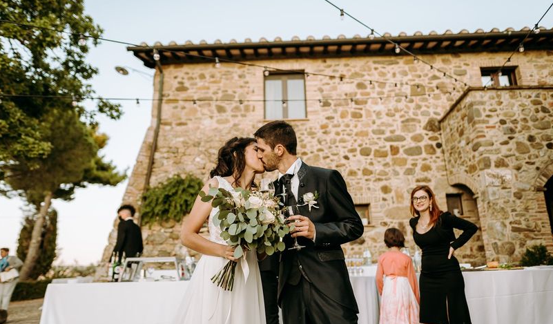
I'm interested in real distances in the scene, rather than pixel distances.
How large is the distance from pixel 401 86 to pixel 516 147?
3.04 meters

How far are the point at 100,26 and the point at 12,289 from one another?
6417 mm

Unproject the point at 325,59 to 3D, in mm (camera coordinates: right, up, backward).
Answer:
(1232, 2590, -9075)

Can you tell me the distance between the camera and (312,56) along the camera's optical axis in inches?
358

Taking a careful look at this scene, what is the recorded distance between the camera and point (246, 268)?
2165mm

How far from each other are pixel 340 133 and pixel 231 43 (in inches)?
131

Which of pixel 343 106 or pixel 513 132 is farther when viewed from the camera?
pixel 343 106

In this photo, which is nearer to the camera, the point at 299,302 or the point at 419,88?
the point at 299,302

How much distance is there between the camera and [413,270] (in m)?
3.73

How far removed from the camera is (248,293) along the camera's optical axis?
88.8 inches

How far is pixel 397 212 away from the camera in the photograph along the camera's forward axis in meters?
8.14

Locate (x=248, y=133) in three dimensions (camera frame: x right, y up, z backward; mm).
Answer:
(-671, 692, -8832)

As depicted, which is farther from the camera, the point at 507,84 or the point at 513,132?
the point at 507,84

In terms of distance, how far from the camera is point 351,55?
908 cm

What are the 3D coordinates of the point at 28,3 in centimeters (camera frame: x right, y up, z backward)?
(-534, 343, -779)

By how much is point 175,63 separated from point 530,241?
8477 millimetres

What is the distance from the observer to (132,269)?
15.0 ft

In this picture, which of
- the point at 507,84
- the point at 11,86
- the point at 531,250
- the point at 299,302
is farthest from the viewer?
the point at 507,84

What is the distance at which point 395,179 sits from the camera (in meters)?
8.35

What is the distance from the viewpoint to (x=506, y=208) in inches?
251

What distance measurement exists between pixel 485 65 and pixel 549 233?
170 inches

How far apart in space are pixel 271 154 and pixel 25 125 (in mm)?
7682

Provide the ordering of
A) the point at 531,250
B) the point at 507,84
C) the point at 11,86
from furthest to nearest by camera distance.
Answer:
the point at 507,84, the point at 11,86, the point at 531,250
